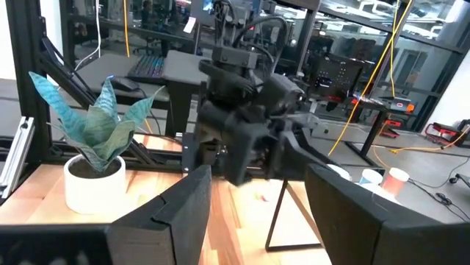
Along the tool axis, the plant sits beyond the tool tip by 9.8 in.
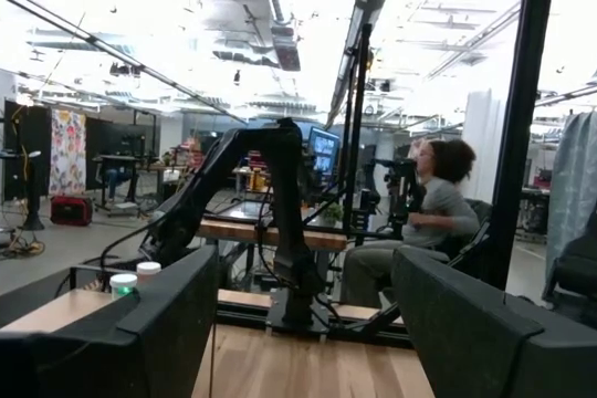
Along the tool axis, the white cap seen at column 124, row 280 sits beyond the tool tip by 9.0 in.
